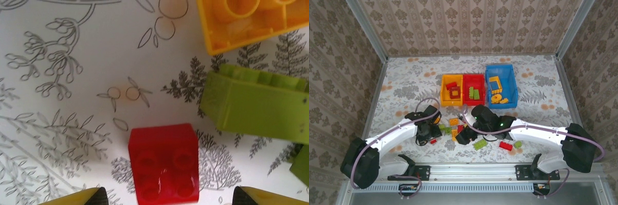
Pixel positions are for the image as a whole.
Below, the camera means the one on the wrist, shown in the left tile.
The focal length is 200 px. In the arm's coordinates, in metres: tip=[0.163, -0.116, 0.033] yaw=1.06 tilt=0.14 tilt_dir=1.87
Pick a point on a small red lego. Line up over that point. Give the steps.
Small red lego: pixel (164, 164)
Spot straight below the gripper: (169, 192)
Error right in the image ~ -0.002 m
Error up in the image ~ 0.016 m
Image right, in the arm's axes = (cos(yaw), sin(yaw)) = (cos(1.06), sin(1.06)) = (0.489, 0.872)
Image up, in the arm's axes = (-sin(yaw), cos(yaw)) = (-0.872, 0.489)
Move = error right * image right + error up * image up = -0.002 * (0.489, 0.872) + 0.016 * (-0.872, 0.489) = (-0.015, 0.006) m
Target = tip + move = (0.163, -0.116) + (-0.015, 0.006) = (0.148, -0.110) m
Length of the move = sqrt((-0.015)**2 + 0.006**2) = 0.016 m
Lined up already (within 0.02 m)? 0.016 < 0.02, so yes
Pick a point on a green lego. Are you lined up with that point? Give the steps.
Green lego: pixel (267, 107)
Spot straight below the gripper: (169, 192)
Error right in the image ~ 0.035 m
Error up in the image ~ 0.045 m
Image right, in the arm's axes = (cos(yaw), sin(yaw)) = (cos(1.06), sin(1.06)) = (0.489, 0.872)
Image up, in the arm's axes = (-sin(yaw), cos(yaw)) = (-0.872, 0.489)
Move = error right * image right + error up * image up = 0.035 * (0.489, 0.872) + 0.045 * (-0.872, 0.489) = (-0.022, 0.053) m
Target = tip + move = (0.163, -0.116) + (-0.022, 0.053) = (0.141, -0.063) m
Length of the move = sqrt((-0.022)**2 + 0.053**2) = 0.057 m
Lined up (within 0.02 m)? 0.057 >= 0.02, so no
